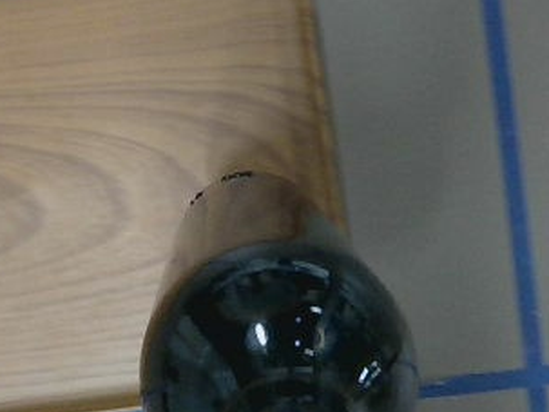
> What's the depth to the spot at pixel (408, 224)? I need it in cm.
42 centimetres
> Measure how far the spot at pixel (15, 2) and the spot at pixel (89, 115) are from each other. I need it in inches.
3 inches
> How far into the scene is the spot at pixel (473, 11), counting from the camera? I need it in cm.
42 centimetres
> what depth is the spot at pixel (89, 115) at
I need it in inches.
16 inches
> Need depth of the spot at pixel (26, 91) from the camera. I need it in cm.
42 centimetres
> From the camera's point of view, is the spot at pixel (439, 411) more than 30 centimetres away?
yes
